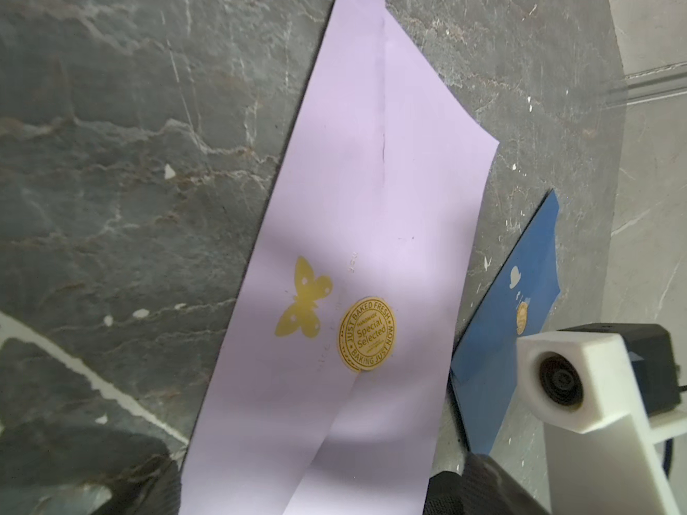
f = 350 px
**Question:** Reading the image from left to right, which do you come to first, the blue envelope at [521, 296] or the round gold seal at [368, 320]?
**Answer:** the round gold seal

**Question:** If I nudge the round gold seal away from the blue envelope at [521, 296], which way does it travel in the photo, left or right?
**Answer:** left

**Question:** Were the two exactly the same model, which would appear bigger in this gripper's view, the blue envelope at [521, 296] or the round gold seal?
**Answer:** the round gold seal

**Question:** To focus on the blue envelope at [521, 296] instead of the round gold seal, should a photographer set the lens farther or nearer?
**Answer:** farther

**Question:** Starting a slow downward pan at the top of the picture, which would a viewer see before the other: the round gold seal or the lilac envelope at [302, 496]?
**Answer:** the round gold seal

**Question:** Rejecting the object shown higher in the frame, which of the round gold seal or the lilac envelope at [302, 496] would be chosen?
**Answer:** the lilac envelope

